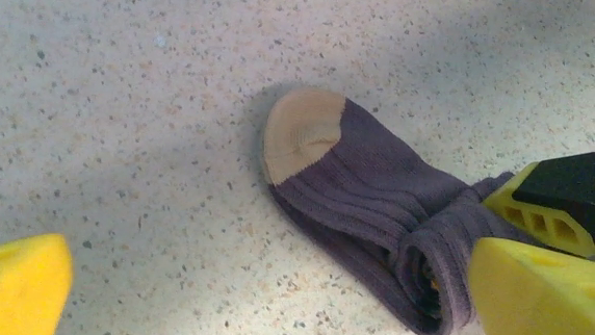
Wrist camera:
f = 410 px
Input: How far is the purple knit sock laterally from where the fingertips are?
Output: Looks like 6.5 cm right.
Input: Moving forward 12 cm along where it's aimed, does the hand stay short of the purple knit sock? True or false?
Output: False.
